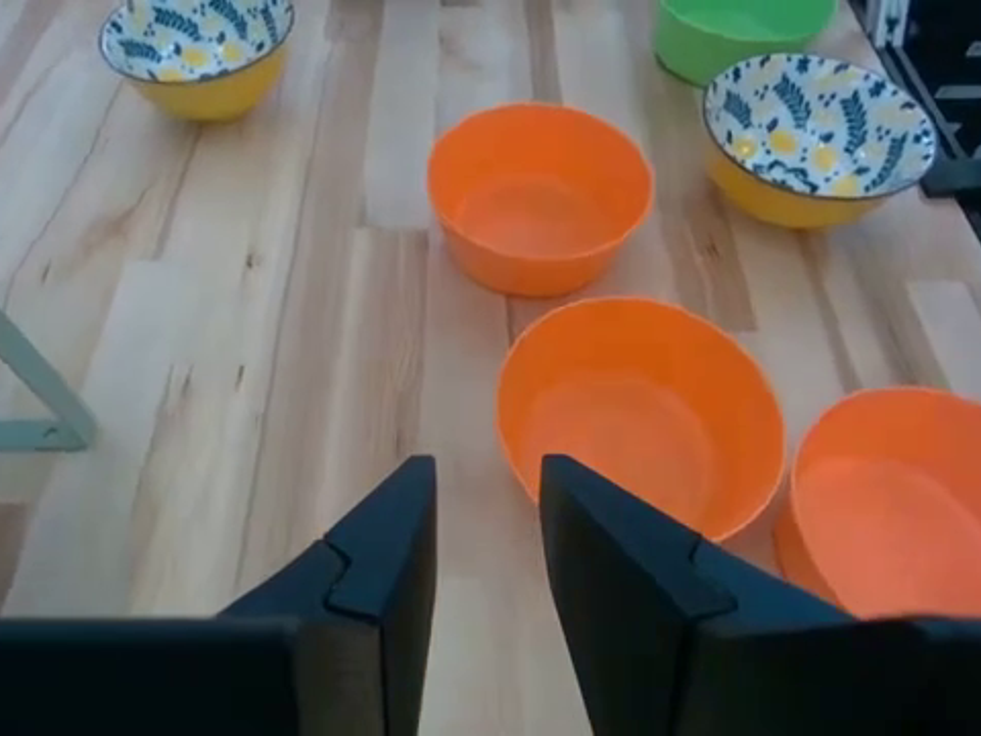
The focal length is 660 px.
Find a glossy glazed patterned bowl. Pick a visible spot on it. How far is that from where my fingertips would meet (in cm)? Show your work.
Where the fingertips would meet: pixel (493, 490), depth: about 11.0 cm
Glossy glazed patterned bowl: pixel (197, 50), depth: about 46.3 cm
Ahead = object depth - fingertip depth = 46.3 - 11.0 = 35.3 cm
Right of the fingertips: about -17.6 cm
Down from the fingertips: about -24.8 cm
Total distance = sqrt(ahead^2 + right^2 + down^2) = sqrt(35.3^2 + (-17.6)^2 + (-24.8)^2) = 46.6 cm
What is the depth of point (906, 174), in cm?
34.8
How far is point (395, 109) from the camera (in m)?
0.45
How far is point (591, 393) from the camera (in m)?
0.33
